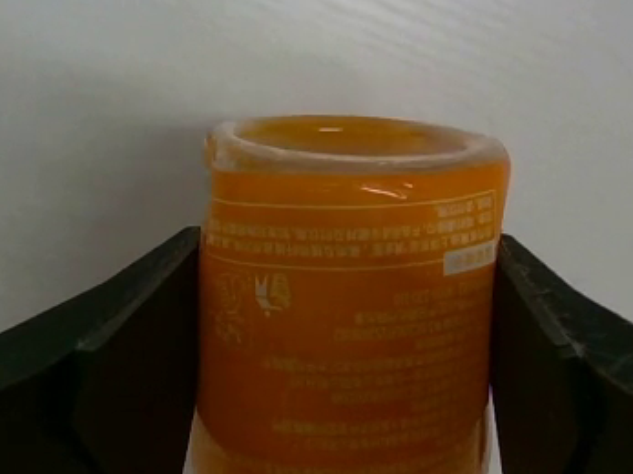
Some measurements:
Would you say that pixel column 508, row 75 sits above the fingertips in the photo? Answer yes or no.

Yes

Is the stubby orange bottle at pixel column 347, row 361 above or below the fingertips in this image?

Below

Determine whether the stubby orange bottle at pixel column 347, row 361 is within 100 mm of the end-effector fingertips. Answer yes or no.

Yes

